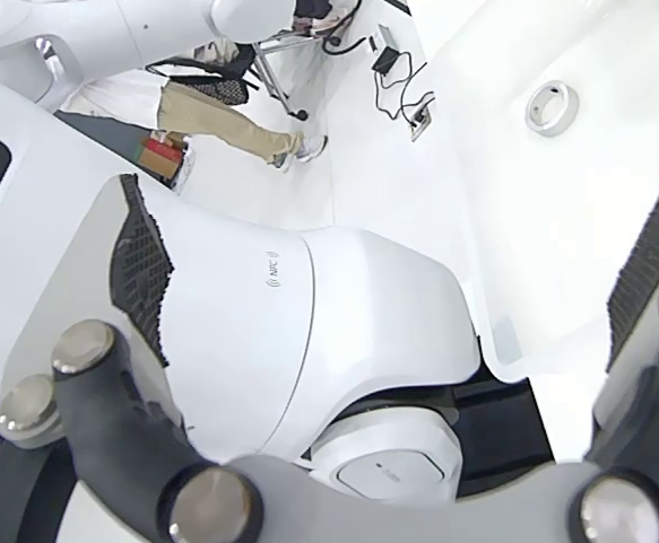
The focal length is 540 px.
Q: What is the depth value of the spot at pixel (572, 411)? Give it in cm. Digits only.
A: 37.7
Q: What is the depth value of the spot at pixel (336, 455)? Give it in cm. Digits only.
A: 54.0
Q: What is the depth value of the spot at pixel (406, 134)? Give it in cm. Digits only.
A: 190.7
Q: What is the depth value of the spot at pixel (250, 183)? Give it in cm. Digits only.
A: 356.2
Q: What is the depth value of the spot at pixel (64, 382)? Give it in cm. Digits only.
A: 8.4
